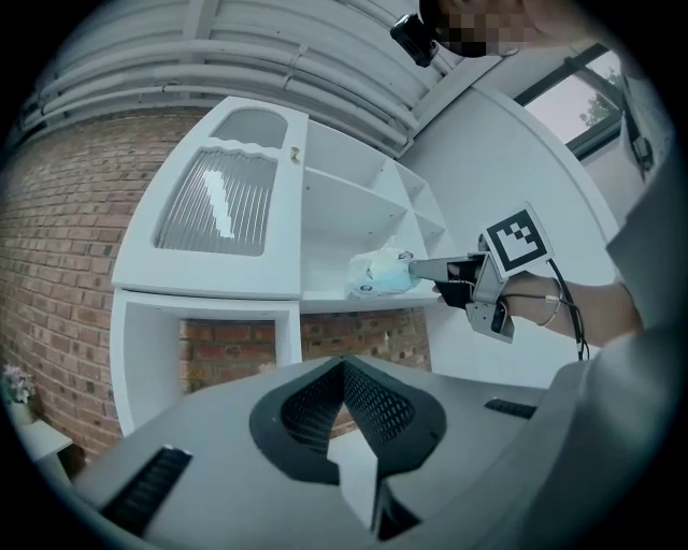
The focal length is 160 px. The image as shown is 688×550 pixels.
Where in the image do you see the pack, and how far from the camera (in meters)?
[380,273], 0.255 meters

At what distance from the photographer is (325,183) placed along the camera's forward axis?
402mm

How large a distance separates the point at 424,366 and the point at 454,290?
2.634ft

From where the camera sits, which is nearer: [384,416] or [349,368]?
[384,416]

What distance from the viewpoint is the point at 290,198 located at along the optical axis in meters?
0.287

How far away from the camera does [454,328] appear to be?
0.635m

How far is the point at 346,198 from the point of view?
0.465m

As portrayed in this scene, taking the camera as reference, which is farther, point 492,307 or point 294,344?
point 294,344

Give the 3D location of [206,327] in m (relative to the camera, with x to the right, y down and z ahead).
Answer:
(-0.407, 0.154, 0.383)

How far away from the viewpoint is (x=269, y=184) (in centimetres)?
28.0

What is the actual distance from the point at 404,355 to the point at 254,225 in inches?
32.61

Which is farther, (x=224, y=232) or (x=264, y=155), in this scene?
(x=264, y=155)

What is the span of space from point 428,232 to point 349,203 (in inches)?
16.39

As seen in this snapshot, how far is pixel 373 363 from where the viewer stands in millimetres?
95

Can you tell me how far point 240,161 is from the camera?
0.863ft

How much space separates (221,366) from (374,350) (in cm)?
57.1

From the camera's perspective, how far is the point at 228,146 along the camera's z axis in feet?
0.817

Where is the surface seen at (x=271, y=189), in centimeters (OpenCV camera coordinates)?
(-14.1, -16.6, 27.7)
